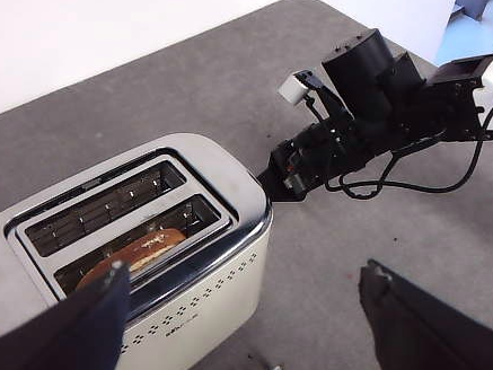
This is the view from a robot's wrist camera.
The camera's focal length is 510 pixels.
left or right: which way must the bread located at <140, 253> be moved to line up with the gripper?
[A] left
[B] right
[B]

The bread located at <140, 253> doesn't move. Which way, right or left, does the toaster located at <25, 260> need to travel in the image to reach it?
[A] left
[B] right
[B]

If the camera-carrying gripper advances 10 centimeters, do the fingertips stop short of the point even with the bread located at <140, 253>?
[A] Yes
[B] No
[A]

